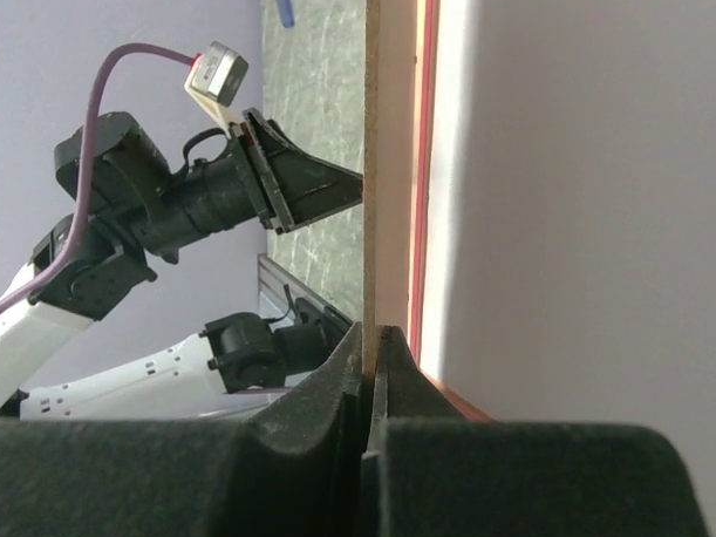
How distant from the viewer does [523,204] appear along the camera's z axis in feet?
1.135

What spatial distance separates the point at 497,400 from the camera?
39.3 cm

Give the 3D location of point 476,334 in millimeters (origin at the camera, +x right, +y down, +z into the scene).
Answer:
(97, 54, 408)

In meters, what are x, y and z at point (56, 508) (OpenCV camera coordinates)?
(-0.018, 0.014, 0.031)

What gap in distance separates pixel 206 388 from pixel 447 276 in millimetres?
309

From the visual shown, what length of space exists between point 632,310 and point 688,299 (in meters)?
0.034

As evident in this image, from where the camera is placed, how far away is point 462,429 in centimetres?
3.3

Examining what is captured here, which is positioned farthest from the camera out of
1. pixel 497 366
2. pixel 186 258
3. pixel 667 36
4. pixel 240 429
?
pixel 186 258

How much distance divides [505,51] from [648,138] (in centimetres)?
13.0

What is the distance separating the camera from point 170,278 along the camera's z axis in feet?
2.840

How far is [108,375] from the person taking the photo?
565 mm

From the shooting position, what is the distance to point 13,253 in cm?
74.9

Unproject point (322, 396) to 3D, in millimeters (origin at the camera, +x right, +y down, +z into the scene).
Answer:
(-6, 22, 89)

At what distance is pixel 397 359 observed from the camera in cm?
10.9

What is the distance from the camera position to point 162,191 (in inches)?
16.69

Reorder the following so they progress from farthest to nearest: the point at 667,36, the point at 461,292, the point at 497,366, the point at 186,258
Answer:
the point at 186,258 > the point at 461,292 > the point at 497,366 > the point at 667,36

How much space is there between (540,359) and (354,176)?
0.678 ft

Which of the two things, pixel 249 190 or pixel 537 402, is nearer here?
pixel 537 402

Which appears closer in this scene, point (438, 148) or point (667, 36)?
point (667, 36)

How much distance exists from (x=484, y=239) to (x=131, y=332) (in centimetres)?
67.3

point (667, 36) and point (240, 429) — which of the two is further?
point (667, 36)

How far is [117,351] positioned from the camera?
0.855 m

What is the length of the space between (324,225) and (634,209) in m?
0.438
